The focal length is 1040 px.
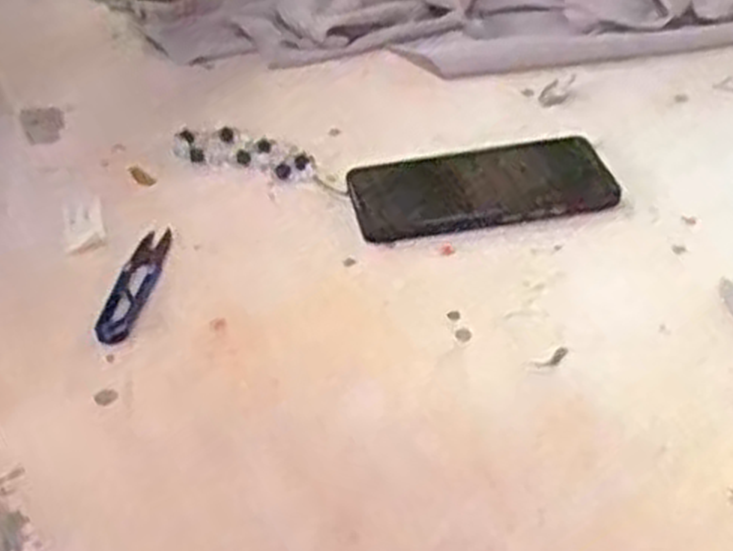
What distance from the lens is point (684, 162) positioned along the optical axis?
68.9cm

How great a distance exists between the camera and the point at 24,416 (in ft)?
1.732

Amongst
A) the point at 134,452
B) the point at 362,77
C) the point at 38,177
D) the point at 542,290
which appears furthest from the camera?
the point at 362,77

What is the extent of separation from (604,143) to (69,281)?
0.364 metres

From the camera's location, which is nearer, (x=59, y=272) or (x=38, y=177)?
(x=59, y=272)

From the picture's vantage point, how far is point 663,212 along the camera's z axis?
64.1cm

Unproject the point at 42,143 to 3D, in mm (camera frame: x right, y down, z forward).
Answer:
(-241, -99, 768)

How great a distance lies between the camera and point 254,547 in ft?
1.522

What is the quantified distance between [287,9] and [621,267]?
0.403 meters

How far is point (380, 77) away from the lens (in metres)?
0.800

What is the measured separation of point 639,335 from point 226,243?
0.829ft

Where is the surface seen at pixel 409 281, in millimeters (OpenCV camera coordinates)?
(25, 3, 602)

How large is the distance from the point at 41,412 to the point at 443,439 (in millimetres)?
206

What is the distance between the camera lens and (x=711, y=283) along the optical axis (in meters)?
0.589

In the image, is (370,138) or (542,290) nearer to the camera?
(542,290)

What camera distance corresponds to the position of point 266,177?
0.694 meters

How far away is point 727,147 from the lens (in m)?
0.704

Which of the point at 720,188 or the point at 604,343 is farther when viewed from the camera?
the point at 720,188

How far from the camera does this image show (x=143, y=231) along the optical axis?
2.128ft

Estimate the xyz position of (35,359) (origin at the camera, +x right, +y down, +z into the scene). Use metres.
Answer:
(-0.180, 0.046, 0.561)

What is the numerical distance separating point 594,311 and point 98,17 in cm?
57.5

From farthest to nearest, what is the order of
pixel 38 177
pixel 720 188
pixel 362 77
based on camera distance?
pixel 362 77
pixel 38 177
pixel 720 188

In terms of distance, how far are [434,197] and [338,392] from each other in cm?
17.0
